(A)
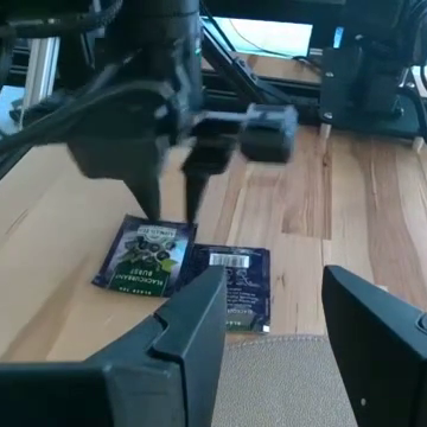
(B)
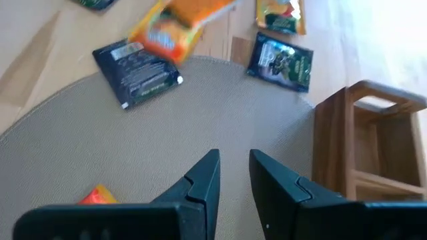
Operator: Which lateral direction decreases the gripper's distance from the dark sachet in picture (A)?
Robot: left
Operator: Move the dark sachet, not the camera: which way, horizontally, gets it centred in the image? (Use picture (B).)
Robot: left
